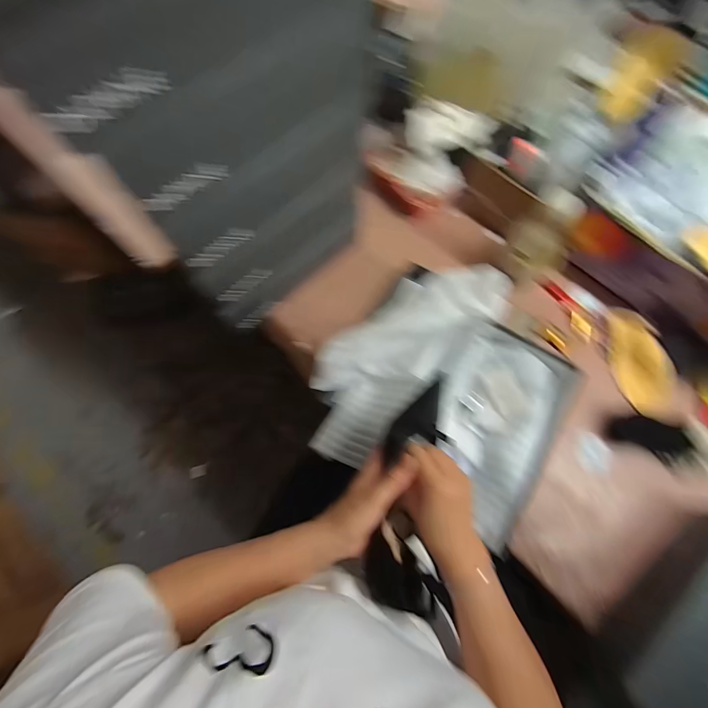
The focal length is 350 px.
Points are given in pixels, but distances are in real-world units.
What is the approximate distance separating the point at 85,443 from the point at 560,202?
150.4 centimetres

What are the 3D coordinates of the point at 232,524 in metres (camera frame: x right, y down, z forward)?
(-0.406, 0.567, 1.159)

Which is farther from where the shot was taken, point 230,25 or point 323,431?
point 323,431

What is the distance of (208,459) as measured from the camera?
47.84 inches

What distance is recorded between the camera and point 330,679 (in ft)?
0.75

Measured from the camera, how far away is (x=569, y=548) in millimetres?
526

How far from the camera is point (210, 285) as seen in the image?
0.47 meters

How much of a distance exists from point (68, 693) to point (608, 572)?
0.62 metres

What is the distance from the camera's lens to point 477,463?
1.705ft

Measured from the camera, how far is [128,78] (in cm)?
25.0

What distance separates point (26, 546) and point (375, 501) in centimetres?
135.8

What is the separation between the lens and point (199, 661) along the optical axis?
0.700ft

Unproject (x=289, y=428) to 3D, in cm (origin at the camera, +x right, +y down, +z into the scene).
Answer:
(-22.3, 25.7, 120.6)

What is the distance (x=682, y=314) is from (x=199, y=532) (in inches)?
53.92

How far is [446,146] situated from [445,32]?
0.18 meters

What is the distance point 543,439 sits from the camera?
50.2 centimetres

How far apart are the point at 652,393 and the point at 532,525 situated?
29.4 cm

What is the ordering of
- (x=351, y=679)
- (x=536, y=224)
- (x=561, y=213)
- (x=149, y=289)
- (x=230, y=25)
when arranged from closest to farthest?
1. (x=351, y=679)
2. (x=230, y=25)
3. (x=561, y=213)
4. (x=536, y=224)
5. (x=149, y=289)

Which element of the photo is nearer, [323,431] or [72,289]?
[323,431]

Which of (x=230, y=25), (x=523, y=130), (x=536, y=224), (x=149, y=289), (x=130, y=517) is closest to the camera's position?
(x=230, y=25)

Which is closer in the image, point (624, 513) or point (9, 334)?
point (624, 513)

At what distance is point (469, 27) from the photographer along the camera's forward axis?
1.829 feet

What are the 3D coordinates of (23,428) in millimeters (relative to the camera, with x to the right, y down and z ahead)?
(-1118, 251, 1178)
